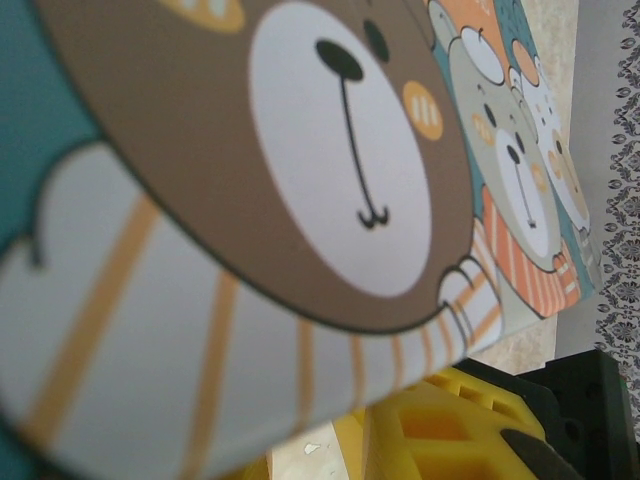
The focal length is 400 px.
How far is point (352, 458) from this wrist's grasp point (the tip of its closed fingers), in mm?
52

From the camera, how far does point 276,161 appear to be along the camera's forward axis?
7.8cm

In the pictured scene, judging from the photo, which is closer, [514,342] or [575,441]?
[575,441]

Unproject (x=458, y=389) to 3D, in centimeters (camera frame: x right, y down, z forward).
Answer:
(4.8, 4.8, 13.0)

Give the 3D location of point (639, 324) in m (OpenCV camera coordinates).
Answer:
(0.450, 0.112, 0.537)

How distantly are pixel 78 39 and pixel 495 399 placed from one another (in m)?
0.143

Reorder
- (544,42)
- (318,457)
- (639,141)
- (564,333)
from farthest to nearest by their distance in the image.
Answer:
(564,333), (639,141), (544,42), (318,457)

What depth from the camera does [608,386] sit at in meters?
0.137

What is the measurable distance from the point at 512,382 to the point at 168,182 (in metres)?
0.126

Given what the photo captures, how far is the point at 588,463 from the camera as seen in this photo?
125mm

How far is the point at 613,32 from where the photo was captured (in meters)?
0.501

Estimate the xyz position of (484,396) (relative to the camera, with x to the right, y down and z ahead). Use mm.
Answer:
(56, 50, 128)

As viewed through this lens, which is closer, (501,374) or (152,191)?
(152,191)

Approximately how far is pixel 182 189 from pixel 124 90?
0.018 metres

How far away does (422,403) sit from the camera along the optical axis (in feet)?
0.238

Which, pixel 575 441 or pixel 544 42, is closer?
pixel 575 441

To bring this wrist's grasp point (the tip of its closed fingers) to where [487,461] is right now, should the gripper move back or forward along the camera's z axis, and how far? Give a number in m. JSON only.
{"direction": "back", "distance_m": 0.036}

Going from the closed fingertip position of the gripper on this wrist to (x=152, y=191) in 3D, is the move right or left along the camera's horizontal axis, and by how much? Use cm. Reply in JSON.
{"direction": "left", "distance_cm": 2.7}

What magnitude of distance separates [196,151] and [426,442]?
0.199 feet

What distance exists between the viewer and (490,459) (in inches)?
2.27

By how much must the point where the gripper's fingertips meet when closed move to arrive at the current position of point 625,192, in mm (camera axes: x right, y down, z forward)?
(418, -102, 428)

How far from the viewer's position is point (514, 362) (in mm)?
422

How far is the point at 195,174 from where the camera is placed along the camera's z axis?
0.222 feet

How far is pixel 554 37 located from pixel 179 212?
49.8 centimetres

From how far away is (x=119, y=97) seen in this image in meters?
0.063

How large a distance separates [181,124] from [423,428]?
0.230ft

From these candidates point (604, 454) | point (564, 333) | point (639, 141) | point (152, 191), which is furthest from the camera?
point (564, 333)
